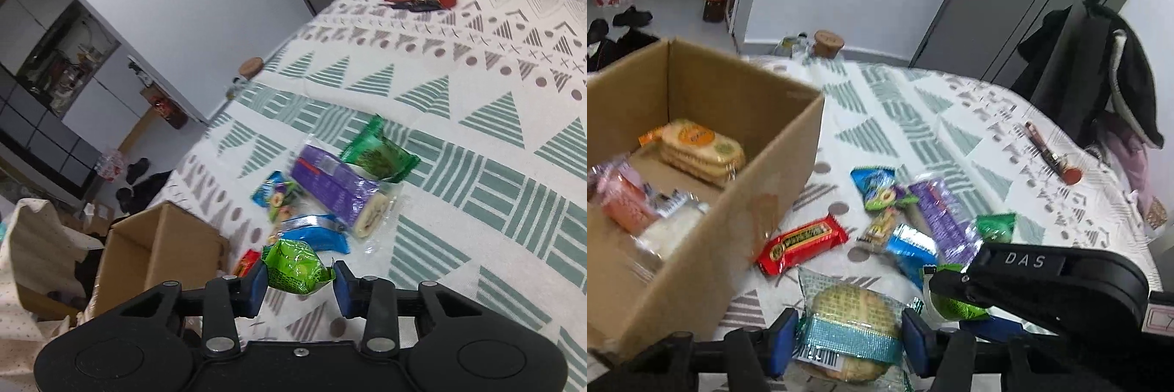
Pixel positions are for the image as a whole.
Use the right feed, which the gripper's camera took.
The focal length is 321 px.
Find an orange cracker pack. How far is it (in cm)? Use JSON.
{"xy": [702, 150], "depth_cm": 22.8}
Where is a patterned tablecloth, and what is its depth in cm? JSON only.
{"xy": [897, 124], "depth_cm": 38.5}
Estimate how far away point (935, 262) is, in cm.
24.3
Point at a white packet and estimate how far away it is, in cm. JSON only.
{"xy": [668, 232], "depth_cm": 17.7}
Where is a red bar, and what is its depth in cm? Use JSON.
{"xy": [802, 245], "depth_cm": 22.7}
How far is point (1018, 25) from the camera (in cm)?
96.9
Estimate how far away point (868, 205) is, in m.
0.274
